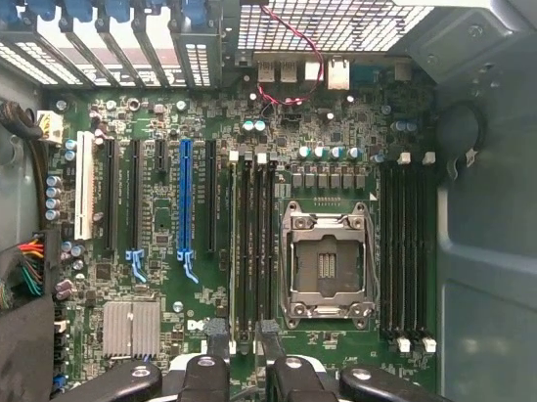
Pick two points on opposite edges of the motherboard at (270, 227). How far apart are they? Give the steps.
True size ≈ 30.8 cm
Opposite edges: (61, 229), (434, 227)
Size in the image = √((434 - 61)² + (229 - 227)²) = 373 px
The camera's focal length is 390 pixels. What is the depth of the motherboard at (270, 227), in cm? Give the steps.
Depth = focal length × true size / size in the image = 390 × 30.8 / 373 = 32.2 cm
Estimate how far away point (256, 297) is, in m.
0.313
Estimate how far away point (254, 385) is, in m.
0.312
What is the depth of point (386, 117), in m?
0.322
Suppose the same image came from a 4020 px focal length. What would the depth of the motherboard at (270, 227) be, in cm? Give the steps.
Depth = focal length × true size / size in the image = 4020 × 30.8 / 373 = 331.9 cm
